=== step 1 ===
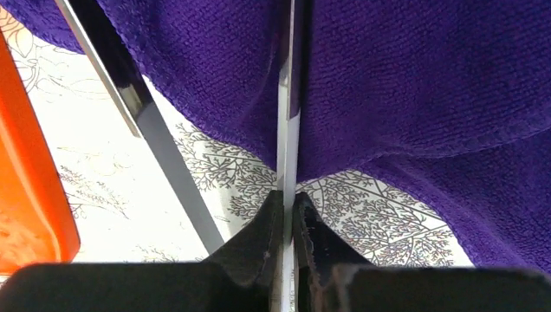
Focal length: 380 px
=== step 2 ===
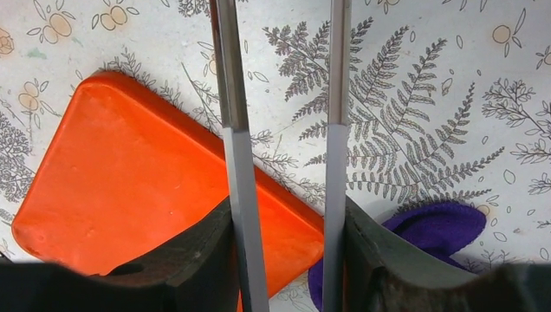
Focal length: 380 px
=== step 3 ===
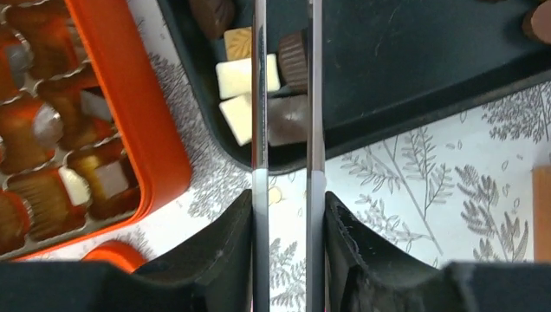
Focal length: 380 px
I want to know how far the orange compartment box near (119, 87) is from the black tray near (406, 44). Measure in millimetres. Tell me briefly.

The distance is about 165 mm.

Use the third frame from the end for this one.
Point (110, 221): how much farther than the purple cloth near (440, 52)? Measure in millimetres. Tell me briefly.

by 90 mm

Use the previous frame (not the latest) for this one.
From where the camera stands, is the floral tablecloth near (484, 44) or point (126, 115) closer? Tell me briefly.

The closer one is the floral tablecloth near (484, 44).

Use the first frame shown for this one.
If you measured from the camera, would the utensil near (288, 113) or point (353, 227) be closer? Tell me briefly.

The utensil near (288, 113) is in front.

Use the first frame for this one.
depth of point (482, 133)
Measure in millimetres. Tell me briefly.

Looks like 91 mm.

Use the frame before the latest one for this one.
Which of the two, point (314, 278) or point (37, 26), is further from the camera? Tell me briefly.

Probably point (314, 278).

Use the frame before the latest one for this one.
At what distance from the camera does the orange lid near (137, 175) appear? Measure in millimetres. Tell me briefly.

About 247 mm.

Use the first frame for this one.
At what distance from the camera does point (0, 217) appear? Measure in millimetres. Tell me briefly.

The camera is 171 mm from point (0, 217).

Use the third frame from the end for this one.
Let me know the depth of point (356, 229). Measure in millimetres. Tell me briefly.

That's 169 mm.

